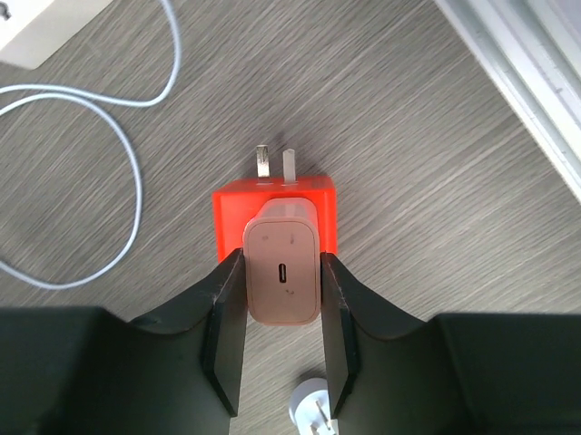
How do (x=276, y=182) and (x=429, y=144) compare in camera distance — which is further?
(x=429, y=144)

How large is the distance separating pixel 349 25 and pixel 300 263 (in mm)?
150

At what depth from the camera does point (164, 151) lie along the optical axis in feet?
0.780

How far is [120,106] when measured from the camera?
237 mm

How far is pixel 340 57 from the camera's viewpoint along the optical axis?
20.7 centimetres

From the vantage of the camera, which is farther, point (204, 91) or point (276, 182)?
point (204, 91)

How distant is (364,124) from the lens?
0.212 m

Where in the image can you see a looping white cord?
(139, 195)

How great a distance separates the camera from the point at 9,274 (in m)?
0.280

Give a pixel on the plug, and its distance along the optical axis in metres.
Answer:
[283, 240], 0.128 metres

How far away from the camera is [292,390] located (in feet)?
0.842

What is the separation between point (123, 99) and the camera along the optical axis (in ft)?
0.773

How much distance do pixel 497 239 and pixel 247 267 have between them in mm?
161

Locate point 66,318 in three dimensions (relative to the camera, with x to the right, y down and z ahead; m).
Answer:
(-0.022, 0.010, 0.035)

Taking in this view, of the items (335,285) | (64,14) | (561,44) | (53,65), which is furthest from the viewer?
(53,65)

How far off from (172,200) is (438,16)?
0.649ft

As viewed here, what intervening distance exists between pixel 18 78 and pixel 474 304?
342mm

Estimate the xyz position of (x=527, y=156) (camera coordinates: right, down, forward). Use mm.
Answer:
(134, -35, 200)

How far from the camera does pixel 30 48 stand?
22.6cm
